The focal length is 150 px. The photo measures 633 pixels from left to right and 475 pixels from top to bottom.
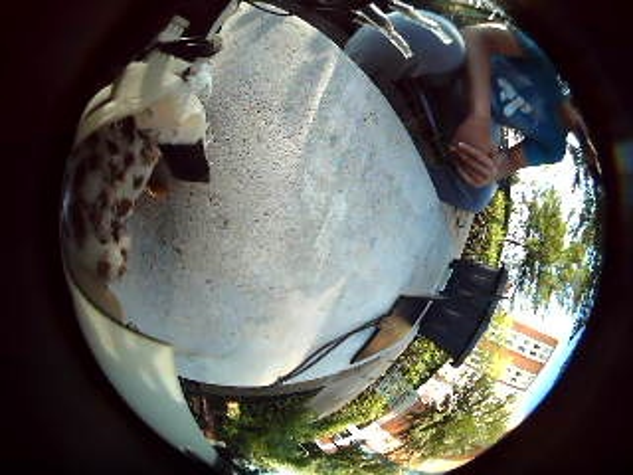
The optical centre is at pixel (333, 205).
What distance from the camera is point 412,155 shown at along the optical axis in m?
0.24

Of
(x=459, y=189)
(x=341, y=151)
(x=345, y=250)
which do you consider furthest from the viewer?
(x=459, y=189)

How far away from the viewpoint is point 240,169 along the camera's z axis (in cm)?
11.1

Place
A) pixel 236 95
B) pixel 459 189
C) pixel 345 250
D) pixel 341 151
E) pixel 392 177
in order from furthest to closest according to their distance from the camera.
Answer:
pixel 459 189 > pixel 392 177 > pixel 345 250 > pixel 341 151 > pixel 236 95

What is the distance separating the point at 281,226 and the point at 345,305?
16.9cm

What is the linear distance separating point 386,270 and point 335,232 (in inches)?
5.96

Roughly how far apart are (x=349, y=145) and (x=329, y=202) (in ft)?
0.24

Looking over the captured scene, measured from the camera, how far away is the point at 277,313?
15.9 cm

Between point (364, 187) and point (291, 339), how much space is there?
0.803 feet

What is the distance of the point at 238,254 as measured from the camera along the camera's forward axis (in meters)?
0.12

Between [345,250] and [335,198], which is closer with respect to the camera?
[335,198]

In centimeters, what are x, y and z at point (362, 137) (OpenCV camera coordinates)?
(4.2, -10.3, 17.2)

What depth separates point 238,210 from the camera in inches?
4.62

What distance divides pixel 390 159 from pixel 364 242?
0.13 metres

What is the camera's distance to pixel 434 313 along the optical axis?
553mm

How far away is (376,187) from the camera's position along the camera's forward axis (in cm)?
20.1

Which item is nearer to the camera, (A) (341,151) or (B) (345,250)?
(A) (341,151)

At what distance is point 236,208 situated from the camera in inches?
4.57

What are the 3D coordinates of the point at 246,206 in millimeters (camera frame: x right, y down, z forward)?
(-74, -10, 120)

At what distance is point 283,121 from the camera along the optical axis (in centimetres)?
12.1

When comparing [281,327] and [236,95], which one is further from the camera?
[281,327]

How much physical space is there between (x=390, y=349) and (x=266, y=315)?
701mm

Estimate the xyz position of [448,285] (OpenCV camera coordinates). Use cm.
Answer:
(55.9, 31.9, 54.8)
